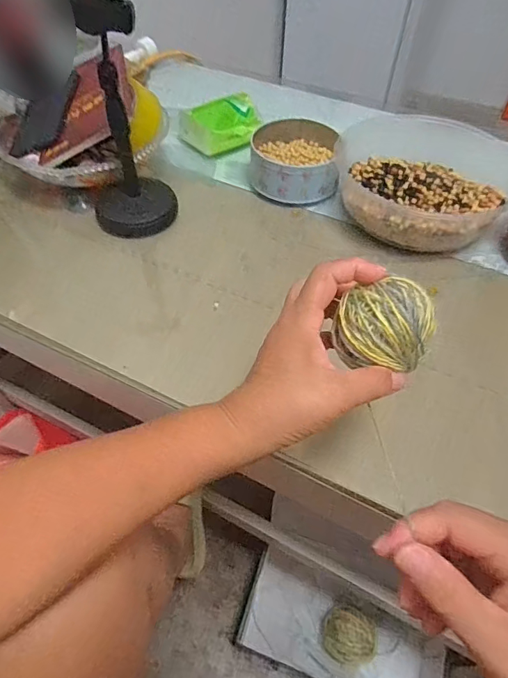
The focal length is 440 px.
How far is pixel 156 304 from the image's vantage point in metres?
0.71

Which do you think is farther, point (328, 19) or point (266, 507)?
point (328, 19)

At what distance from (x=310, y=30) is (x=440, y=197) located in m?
1.36

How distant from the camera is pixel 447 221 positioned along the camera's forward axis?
53.1 cm

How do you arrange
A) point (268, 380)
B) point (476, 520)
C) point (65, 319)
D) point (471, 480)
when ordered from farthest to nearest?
point (65, 319) → point (471, 480) → point (268, 380) → point (476, 520)

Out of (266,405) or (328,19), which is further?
(328,19)

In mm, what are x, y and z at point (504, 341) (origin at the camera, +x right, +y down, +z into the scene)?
(274, 3, 484)

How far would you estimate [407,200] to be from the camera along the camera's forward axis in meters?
0.60

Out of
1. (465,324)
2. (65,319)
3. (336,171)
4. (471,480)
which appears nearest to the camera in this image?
(471,480)

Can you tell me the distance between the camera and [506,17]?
1685 mm

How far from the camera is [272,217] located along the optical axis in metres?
0.61

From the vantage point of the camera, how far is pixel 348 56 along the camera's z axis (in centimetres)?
160.1

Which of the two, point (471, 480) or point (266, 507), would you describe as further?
point (266, 507)

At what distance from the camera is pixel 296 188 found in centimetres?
59.4

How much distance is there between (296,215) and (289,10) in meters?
1.39

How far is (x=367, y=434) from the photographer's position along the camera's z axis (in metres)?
0.42

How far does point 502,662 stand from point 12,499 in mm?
249

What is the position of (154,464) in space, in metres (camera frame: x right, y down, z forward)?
(-0.057, 0.072, 0.253)

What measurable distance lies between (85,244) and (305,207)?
33.2 centimetres

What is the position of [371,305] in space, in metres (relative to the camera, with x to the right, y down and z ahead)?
(0.076, -0.021, 0.283)

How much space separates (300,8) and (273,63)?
0.20 metres

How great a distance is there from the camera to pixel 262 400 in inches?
10.46

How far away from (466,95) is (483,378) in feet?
6.33
